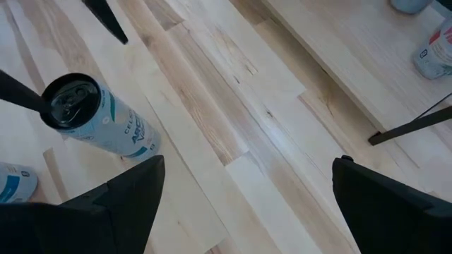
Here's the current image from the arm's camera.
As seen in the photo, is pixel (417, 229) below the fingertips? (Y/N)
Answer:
Y.
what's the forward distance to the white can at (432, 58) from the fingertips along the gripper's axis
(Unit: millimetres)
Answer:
207 millimetres or so.
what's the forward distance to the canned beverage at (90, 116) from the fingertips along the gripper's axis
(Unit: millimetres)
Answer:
83 millimetres or so.
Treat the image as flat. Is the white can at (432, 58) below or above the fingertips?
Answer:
The white can at (432, 58) appears above the fingertips in the image.
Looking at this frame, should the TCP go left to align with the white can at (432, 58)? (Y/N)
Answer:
N
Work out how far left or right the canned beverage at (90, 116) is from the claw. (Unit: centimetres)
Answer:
Approximately 12.7 centimetres to the left.
